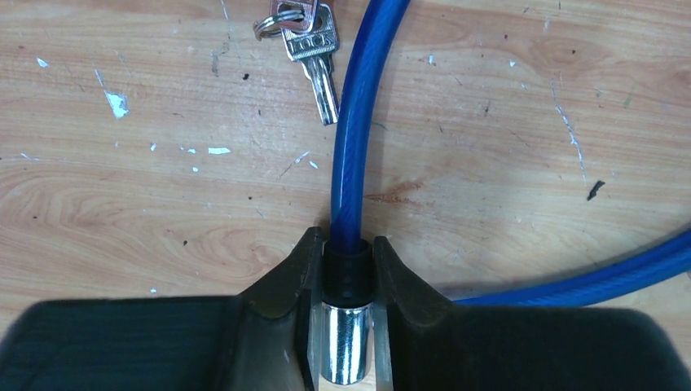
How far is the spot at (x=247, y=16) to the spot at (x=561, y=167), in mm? 132mm
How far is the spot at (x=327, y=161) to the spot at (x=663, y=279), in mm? 153mm
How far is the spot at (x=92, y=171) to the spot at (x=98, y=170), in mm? 3mm
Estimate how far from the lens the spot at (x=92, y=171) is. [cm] 14cm
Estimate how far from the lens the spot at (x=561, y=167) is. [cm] 14cm
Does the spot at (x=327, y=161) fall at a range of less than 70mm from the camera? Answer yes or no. no
